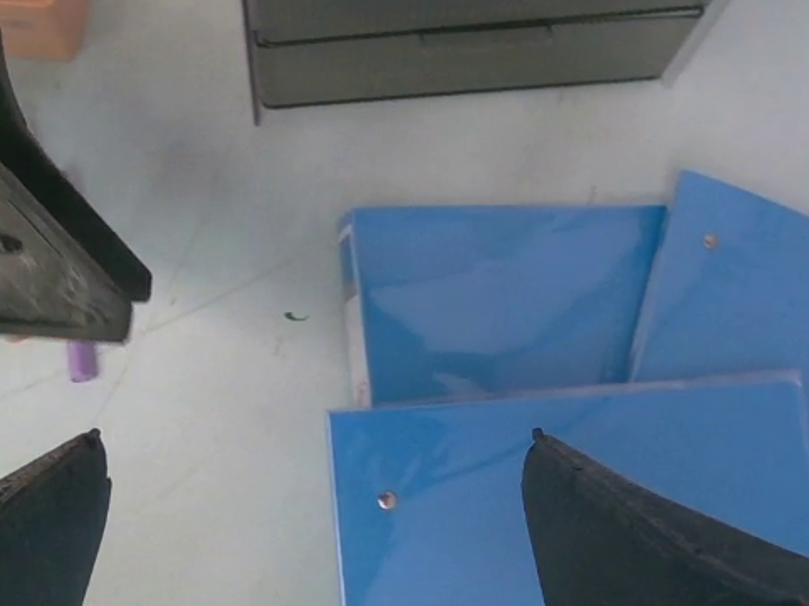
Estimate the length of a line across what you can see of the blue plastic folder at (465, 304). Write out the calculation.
True span ≈ 15.6 cm
Opposite edges: (346, 307), (639, 301)
Apparent span = √((639 - 346)² + (307 - 301)²) = 293 px
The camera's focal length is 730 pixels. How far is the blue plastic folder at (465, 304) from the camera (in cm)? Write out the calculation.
Distance from the camera = focal length × true span / apparent span = 730 × 15.6 / 293 = 38.9 cm
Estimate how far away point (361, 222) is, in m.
0.380
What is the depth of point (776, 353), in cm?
36.0
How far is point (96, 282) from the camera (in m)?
0.192
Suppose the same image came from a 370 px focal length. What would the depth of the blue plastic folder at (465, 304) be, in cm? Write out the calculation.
Distance from the camera = focal length × true span / apparent span = 370 × 15.6 / 293 = 19.7 cm
